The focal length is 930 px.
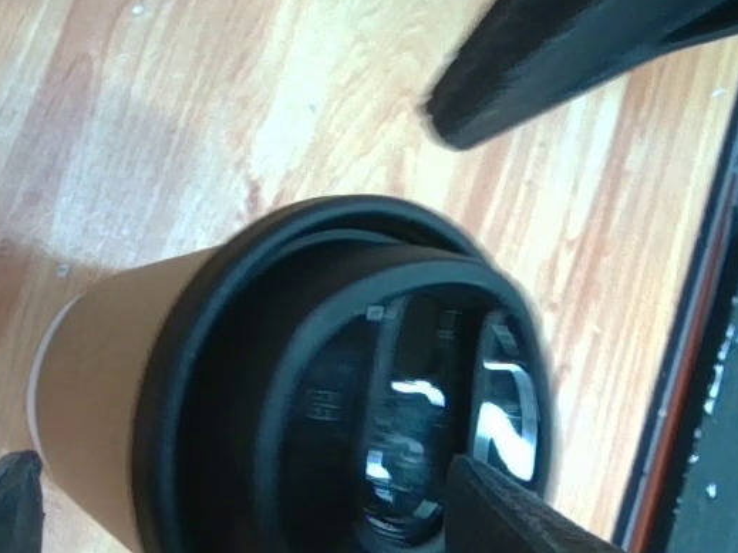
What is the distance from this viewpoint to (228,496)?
13.4 centimetres

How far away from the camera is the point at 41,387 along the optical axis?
0.685ft

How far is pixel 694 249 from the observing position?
0.41 metres

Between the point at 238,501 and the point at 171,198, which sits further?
the point at 171,198

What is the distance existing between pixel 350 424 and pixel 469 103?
0.178 feet

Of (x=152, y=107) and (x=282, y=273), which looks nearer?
(x=282, y=273)

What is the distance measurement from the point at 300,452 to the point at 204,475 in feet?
0.05

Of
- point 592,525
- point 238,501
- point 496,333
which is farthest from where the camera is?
point 592,525

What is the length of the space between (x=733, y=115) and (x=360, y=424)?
13.22 inches

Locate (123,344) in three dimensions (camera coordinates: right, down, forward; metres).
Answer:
(-0.044, 0.012, 0.159)

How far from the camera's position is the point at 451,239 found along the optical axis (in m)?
0.17

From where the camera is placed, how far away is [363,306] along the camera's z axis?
0.469 ft

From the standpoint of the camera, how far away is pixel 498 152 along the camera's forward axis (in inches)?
12.86

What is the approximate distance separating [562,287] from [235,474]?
236 mm

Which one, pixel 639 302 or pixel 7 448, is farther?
pixel 639 302

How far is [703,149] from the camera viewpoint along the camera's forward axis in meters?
0.41

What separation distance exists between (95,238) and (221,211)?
3.8 cm

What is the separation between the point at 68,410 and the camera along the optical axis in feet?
0.60

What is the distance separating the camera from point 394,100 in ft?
0.97

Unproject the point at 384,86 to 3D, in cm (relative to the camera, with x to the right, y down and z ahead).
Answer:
(0.4, -5.8, 29.2)

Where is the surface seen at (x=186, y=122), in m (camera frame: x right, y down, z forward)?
(-0.049, -0.040, 0.245)

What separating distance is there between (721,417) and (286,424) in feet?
1.09

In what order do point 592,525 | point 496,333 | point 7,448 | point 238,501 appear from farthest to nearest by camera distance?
point 592,525 > point 7,448 > point 496,333 > point 238,501
